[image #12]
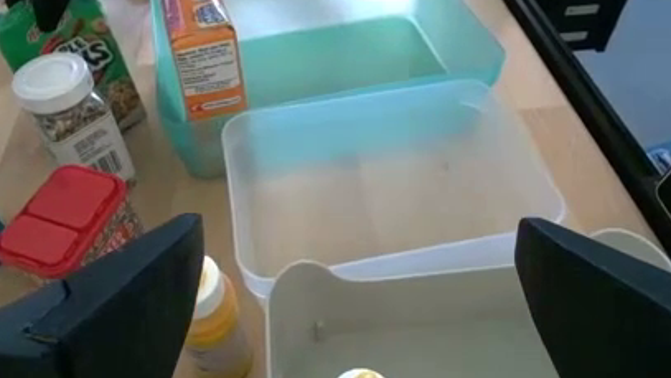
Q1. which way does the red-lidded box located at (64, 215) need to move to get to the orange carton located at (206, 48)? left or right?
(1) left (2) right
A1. 2

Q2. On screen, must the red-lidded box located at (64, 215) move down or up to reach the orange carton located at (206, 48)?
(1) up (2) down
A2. 1

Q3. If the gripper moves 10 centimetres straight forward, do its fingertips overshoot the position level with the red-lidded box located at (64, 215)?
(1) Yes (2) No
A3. 2

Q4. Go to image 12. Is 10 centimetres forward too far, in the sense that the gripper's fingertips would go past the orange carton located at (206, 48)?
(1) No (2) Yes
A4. 1

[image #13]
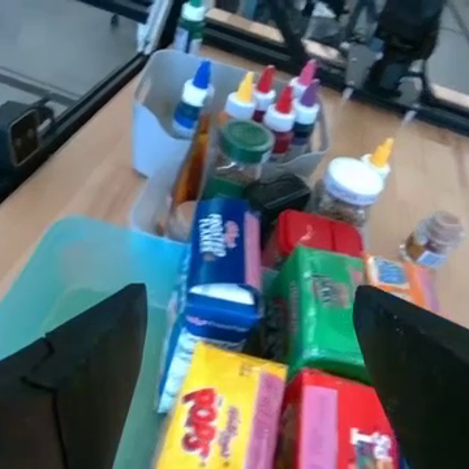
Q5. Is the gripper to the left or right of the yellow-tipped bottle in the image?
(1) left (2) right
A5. 1

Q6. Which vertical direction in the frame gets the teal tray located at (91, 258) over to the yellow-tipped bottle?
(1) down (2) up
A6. 2

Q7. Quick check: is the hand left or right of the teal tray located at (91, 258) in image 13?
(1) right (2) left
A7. 1

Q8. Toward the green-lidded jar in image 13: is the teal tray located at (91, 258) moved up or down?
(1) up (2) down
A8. 1

